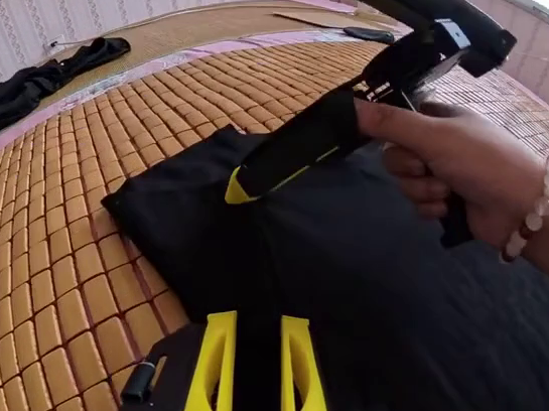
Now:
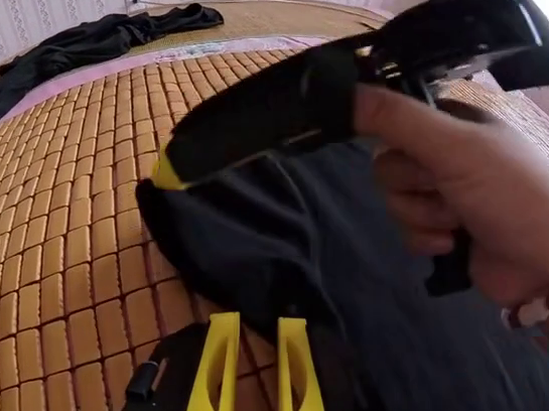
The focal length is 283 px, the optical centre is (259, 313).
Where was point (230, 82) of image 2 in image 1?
[138, 111]
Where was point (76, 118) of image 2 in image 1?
[2, 183]
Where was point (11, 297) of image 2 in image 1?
out of view
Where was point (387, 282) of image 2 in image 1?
[280, 297]
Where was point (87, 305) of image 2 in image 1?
[10, 372]
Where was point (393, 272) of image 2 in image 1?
[288, 283]
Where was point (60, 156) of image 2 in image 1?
out of view
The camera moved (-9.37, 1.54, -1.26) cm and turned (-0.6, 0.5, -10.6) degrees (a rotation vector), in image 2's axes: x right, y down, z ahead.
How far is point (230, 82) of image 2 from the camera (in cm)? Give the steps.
Same point in image 1: (138, 111)
Lens distortion: too large to triangulate
Estimated depth ~ 37.7 cm
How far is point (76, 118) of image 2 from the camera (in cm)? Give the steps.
Same point in image 1: (2, 183)
Lens distortion: too large to triangulate
Estimated depth ~ 33.2 cm
